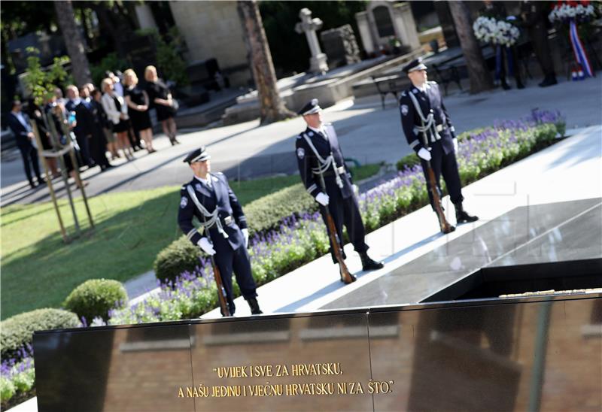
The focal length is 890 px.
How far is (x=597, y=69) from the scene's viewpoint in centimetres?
1933

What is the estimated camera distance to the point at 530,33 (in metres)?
19.2

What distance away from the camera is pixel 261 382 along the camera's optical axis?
16.6 ft

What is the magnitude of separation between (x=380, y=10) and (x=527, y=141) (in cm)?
1659

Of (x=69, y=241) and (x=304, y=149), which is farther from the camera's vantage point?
(x=69, y=241)

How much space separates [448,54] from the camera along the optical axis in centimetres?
2488

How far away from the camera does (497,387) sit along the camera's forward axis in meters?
4.37

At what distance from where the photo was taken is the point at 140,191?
18609mm

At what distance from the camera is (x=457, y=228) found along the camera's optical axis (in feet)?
33.6

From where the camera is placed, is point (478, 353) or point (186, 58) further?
point (186, 58)

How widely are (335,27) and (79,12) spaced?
16025 millimetres

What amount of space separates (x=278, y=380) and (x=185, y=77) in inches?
1180

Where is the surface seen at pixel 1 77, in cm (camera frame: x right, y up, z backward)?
(-1346, 577, -4012)

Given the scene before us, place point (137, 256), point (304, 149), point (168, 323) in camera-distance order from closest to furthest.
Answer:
point (168, 323) < point (304, 149) < point (137, 256)

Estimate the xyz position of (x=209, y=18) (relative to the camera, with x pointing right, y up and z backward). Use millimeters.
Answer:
(-3640, 7474, -35500)

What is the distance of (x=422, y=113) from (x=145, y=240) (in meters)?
6.50

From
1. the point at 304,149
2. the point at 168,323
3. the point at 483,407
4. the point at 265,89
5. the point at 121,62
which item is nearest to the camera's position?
the point at 483,407

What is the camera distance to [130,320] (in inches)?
380

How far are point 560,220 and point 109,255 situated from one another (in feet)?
26.5

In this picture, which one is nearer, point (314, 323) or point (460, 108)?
point (314, 323)

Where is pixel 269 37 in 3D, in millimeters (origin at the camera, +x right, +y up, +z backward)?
(-1234, 6489, -34406)

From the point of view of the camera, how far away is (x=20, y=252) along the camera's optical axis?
1633 centimetres

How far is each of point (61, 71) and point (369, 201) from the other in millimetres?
8980
